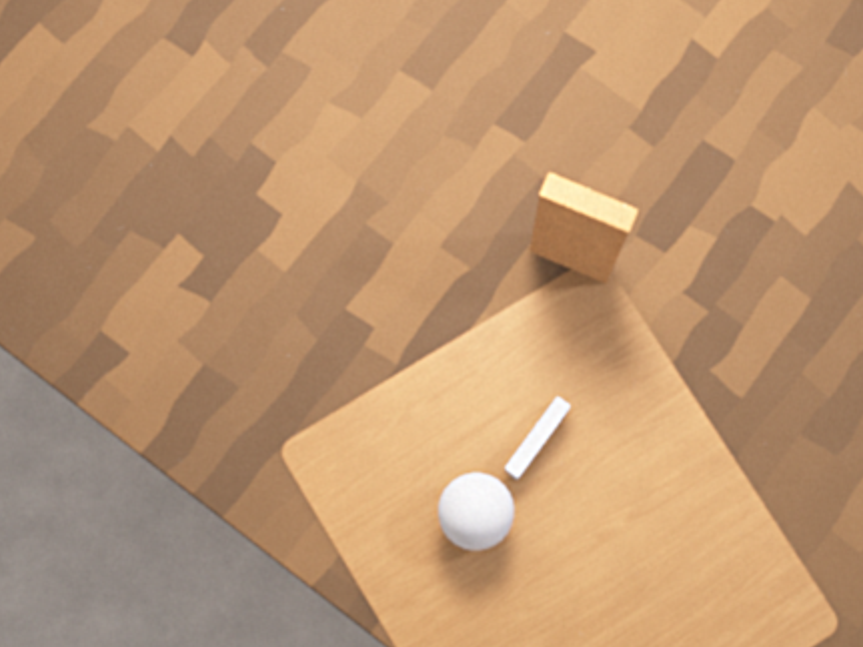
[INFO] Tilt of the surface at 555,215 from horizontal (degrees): 90°
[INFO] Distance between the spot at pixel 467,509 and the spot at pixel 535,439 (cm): 9.8 cm
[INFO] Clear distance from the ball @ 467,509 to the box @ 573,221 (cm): 21.3 cm
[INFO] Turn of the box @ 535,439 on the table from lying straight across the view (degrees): 53°
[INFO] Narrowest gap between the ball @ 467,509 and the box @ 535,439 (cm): 1.4 cm
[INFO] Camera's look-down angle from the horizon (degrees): 78°
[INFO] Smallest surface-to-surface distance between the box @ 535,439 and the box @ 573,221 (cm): 12.2 cm
